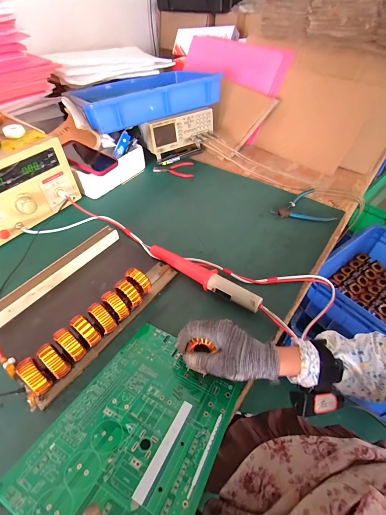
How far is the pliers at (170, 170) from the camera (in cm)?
79.6
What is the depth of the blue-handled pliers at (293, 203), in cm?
65.2
